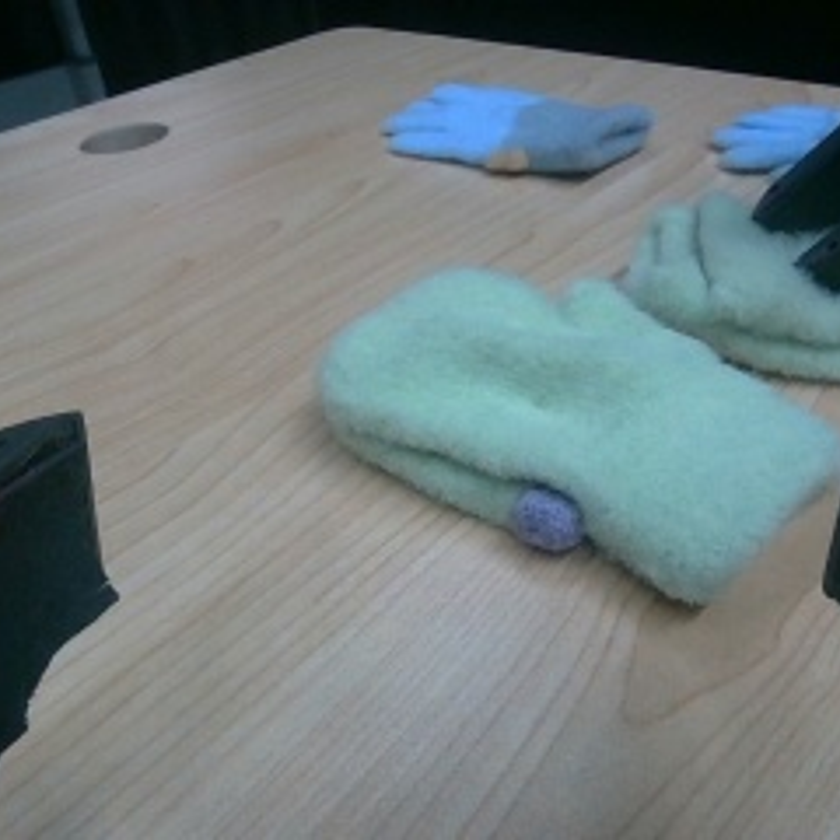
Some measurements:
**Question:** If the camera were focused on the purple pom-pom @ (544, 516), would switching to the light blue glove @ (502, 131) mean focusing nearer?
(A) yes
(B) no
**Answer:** (B)

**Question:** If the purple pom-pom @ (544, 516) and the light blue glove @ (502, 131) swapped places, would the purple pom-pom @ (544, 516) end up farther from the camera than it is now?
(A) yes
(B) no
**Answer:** (A)

